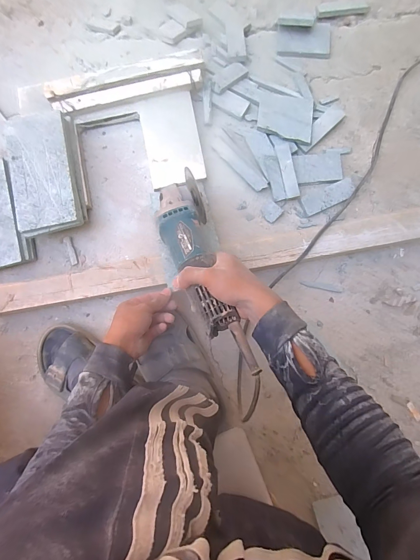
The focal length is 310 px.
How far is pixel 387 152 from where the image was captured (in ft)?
1.875

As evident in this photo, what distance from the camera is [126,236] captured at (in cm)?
57.4

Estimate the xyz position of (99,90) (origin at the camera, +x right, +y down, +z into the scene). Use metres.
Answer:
(-0.204, -0.348, 0.563)

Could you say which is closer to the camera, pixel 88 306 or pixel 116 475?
pixel 116 475

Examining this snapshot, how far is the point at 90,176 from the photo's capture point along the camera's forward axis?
0.587 meters

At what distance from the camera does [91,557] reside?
12.7 cm

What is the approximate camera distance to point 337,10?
0.641 meters

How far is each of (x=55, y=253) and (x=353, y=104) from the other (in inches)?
25.02

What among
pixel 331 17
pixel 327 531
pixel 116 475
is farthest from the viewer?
pixel 331 17

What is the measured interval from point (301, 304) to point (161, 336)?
0.835ft

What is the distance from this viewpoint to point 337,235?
52.6 centimetres

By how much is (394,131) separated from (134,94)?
0.490 metres

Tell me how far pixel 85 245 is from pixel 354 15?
732 mm

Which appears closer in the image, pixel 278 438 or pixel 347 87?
pixel 278 438

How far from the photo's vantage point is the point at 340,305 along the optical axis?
0.553 metres

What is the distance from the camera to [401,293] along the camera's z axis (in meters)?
0.546

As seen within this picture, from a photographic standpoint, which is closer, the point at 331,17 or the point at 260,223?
the point at 260,223

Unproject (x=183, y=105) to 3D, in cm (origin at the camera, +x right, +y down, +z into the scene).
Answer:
(-4.9, -32.4, 56.8)

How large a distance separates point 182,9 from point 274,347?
740 millimetres

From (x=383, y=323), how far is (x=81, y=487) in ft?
1.760

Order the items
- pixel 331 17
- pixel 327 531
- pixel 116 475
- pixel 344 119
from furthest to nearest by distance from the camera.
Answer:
1. pixel 331 17
2. pixel 344 119
3. pixel 327 531
4. pixel 116 475

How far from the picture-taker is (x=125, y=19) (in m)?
0.653

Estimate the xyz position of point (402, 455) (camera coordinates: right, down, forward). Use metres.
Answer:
(0.168, 0.153, 0.267)
